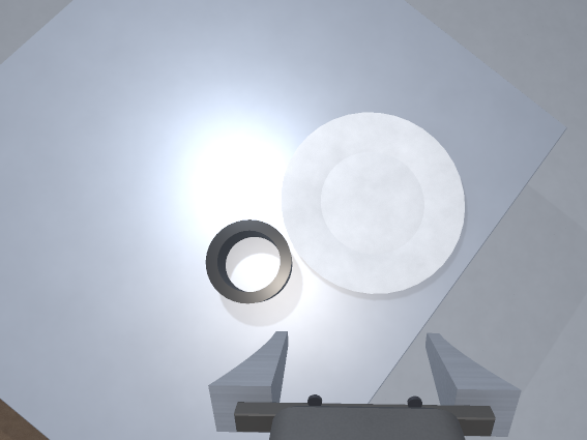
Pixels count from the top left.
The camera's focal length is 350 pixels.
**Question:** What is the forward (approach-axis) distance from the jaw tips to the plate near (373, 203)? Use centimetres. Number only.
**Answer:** 34.6

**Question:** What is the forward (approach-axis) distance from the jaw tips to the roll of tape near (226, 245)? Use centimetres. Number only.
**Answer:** 27.0

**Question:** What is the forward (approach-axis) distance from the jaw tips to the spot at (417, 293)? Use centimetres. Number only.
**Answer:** 28.9

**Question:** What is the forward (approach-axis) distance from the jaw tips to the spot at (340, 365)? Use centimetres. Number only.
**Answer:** 22.9

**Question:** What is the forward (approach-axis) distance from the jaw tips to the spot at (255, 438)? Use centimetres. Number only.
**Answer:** 17.3

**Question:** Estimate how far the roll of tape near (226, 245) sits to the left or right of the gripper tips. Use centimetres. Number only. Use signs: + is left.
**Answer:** +15.1

